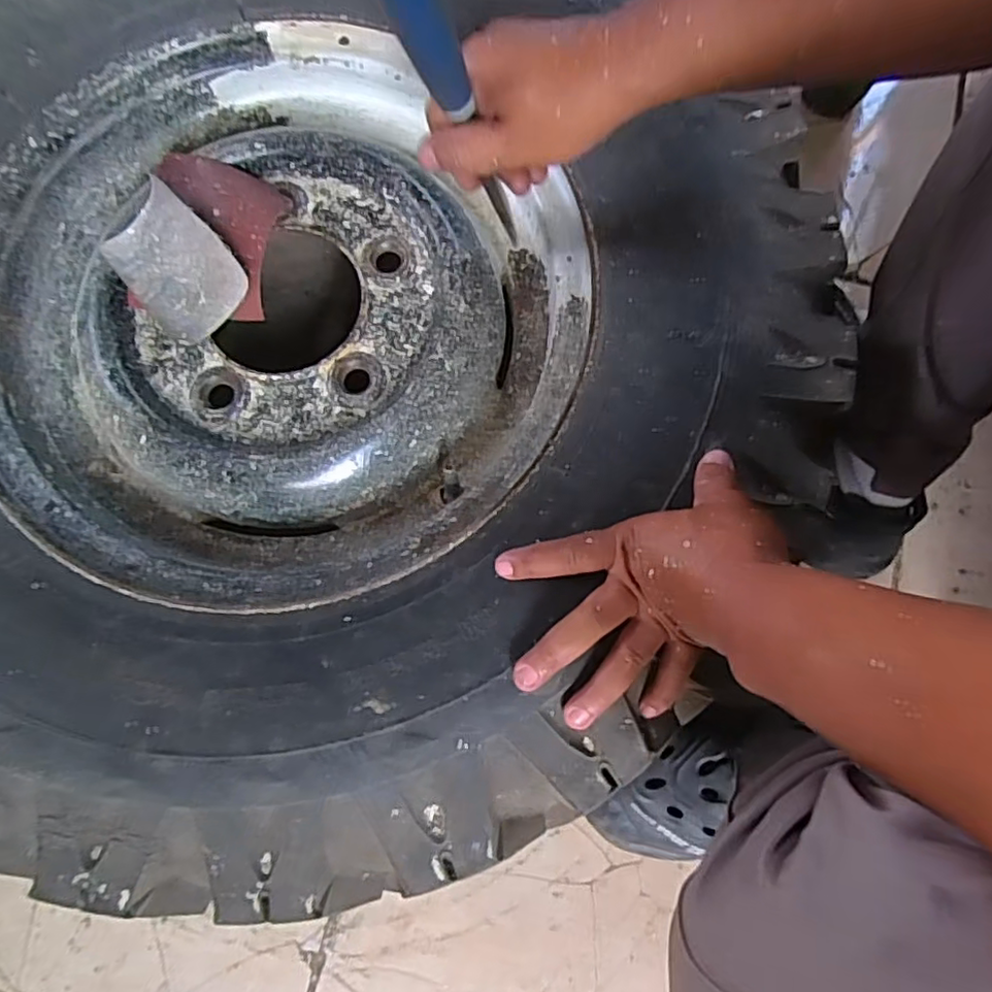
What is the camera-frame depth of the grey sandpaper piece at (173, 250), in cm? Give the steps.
Opposite edges: (130, 221), (229, 319)
True size parallel to the image plane: about 9.6 cm
Apparent size = sqrt((229 - 130)^2 + (319 - 221)^2) = 139 px
Focal length: about 640 px
Distance from the camera = focal length * true size / apparent size = 640 * 9.6 / 139 = 44.2 cm
